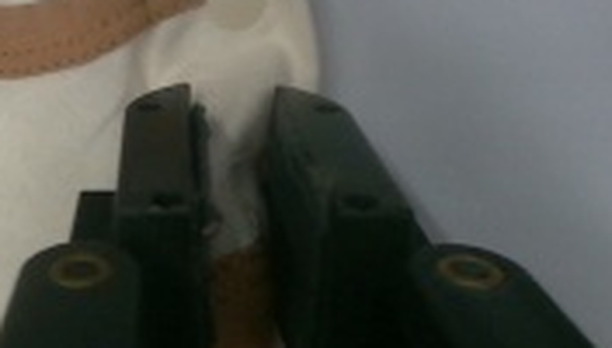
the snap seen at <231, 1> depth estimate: 9.6 centimeters
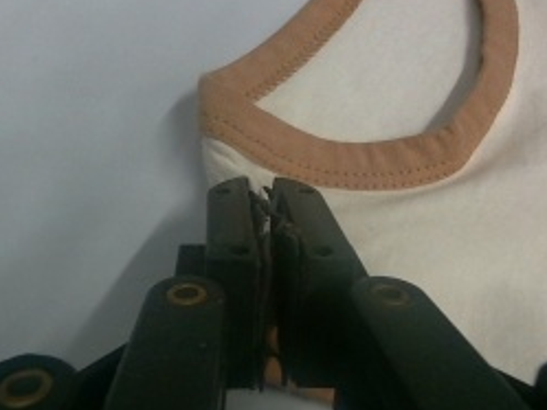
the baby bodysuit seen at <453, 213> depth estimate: 12.2 centimeters
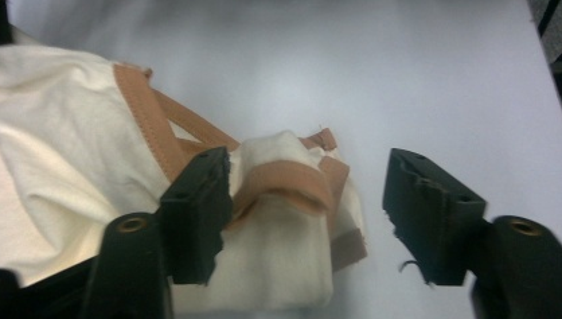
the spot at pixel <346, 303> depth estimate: 13.4 centimeters
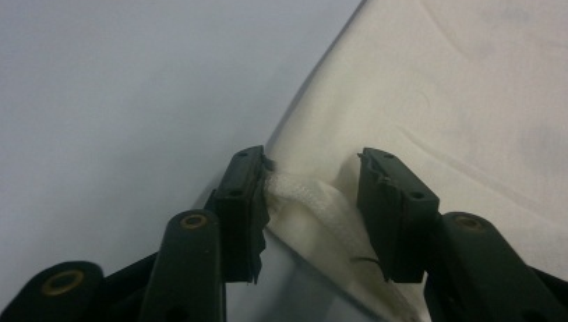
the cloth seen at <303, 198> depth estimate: 9.0 centimeters
